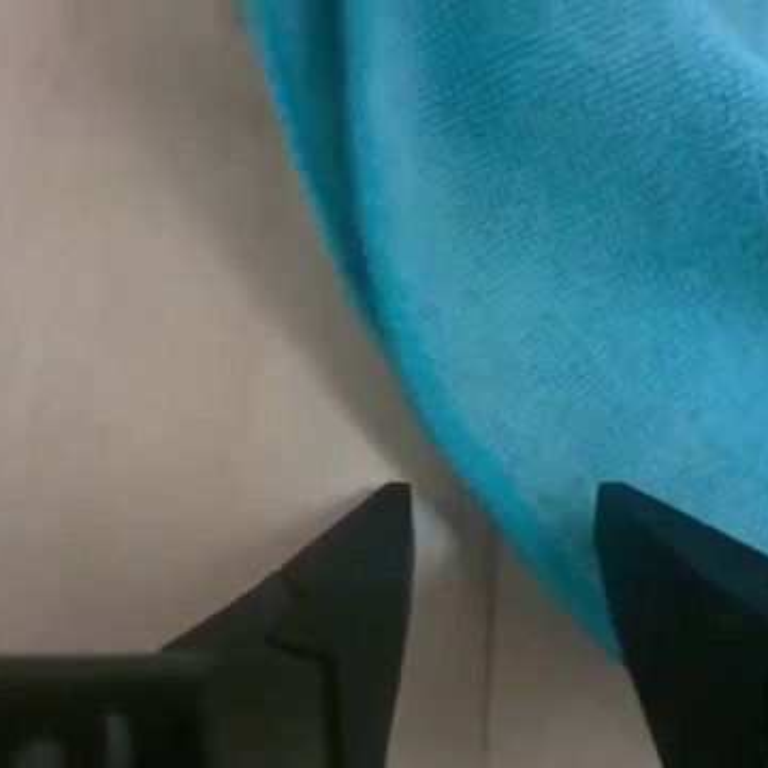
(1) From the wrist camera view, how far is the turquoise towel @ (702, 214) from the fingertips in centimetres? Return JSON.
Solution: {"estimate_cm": 6.5}
